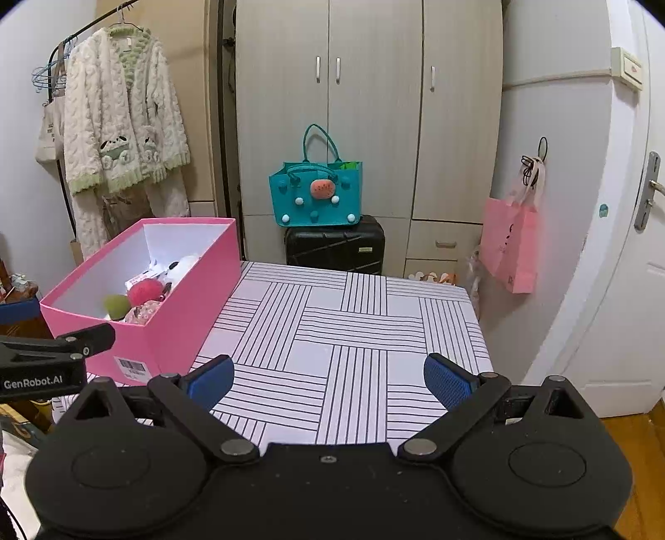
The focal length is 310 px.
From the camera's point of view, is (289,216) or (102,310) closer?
(102,310)

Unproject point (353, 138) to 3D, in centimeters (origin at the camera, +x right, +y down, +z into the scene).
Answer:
(10.0, -56.6, 107.7)

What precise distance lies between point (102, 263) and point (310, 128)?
35.78 inches

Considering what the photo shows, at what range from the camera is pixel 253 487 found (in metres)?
0.046

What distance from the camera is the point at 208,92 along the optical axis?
3.491 feet

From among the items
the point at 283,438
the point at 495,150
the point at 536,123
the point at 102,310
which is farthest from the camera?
the point at 495,150

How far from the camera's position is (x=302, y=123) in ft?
3.432

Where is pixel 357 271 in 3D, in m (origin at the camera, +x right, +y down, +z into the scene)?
(0.111, -0.063, 1.123)

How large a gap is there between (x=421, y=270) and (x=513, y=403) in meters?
1.370

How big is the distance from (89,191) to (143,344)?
897mm

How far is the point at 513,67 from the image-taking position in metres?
0.835

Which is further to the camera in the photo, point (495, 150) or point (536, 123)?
point (495, 150)

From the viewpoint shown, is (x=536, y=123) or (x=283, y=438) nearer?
(x=283, y=438)

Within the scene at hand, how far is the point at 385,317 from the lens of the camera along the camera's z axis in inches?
18.26

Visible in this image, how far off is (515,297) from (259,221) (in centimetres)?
104.4

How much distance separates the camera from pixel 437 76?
0.918 metres

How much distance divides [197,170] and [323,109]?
2.096 ft

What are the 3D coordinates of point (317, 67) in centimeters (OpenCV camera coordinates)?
(-3.4, -81.2, 92.7)

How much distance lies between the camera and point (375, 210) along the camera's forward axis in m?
1.234

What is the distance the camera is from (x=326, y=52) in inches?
35.16

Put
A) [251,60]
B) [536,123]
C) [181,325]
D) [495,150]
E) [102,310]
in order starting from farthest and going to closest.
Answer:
[495,150]
[251,60]
[536,123]
[102,310]
[181,325]

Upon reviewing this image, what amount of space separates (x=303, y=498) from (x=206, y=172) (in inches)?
56.78

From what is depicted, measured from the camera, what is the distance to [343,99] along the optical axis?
0.994m
